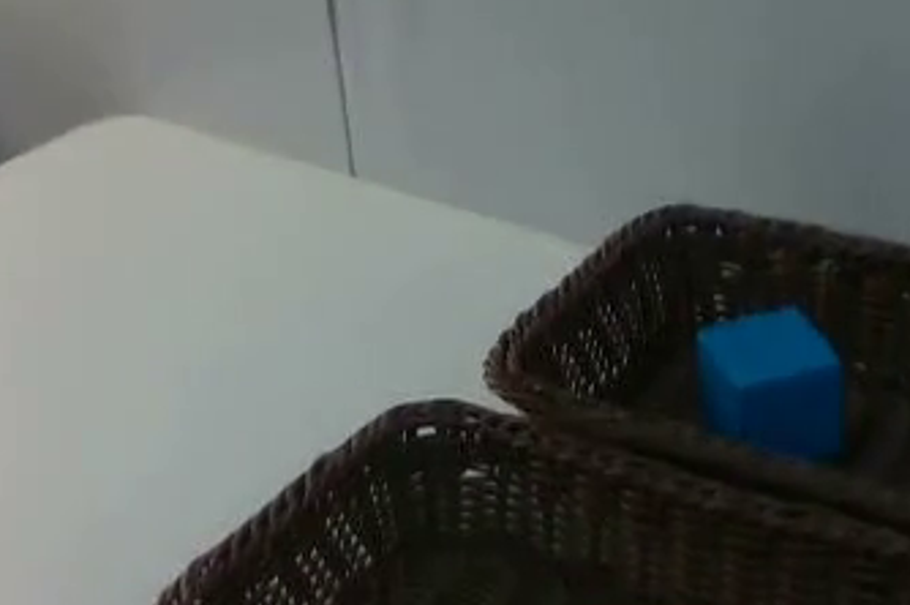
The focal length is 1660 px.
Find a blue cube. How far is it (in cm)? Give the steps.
Pixel: (766, 366)
Opposite edges: (701, 384), (843, 384)
Span in pixels = 843 - 701 = 142 px
Real span ~ 6.1 cm
Depth = focal length * real span / span in pixels = 1660 * 6.1 / 142 = 71.3 cm
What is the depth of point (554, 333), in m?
0.753
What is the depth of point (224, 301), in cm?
92.9
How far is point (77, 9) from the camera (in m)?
1.127
